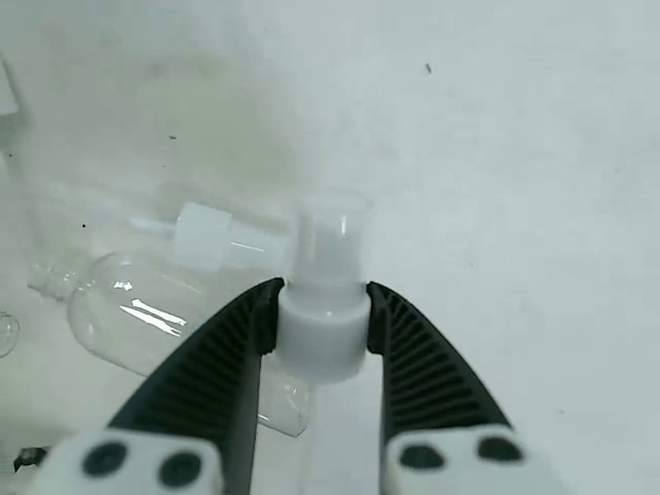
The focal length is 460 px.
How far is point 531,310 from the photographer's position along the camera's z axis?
0.584 ft

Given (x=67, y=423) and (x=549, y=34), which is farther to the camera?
(x=67, y=423)

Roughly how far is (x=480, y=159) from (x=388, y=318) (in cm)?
6.6

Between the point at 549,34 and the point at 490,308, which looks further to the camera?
the point at 490,308

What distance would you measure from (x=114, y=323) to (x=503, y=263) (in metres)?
0.16

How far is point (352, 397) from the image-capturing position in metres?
0.21

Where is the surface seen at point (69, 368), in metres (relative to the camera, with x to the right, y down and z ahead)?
(-0.123, 0.055, 0.213)

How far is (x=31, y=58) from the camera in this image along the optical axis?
0.483 feet

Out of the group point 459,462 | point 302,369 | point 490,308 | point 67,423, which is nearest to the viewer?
point 459,462

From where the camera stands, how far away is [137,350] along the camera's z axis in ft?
0.66

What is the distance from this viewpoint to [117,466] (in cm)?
7.0

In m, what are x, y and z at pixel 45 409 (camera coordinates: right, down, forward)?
(-0.144, 0.080, 0.229)

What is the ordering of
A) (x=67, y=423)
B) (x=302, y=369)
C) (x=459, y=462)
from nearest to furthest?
1. (x=459, y=462)
2. (x=302, y=369)
3. (x=67, y=423)

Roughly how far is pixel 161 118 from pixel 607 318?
0.18m

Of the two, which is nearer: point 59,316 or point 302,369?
point 302,369

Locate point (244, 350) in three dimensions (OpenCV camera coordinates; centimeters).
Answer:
(-2.2, 2.4, 10.8)

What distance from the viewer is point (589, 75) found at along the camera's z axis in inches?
5.45

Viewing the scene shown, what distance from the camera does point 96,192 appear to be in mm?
168

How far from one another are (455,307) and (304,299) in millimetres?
76

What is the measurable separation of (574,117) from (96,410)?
23.9cm

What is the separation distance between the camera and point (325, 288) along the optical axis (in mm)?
126

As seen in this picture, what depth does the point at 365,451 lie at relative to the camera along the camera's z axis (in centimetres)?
22.7
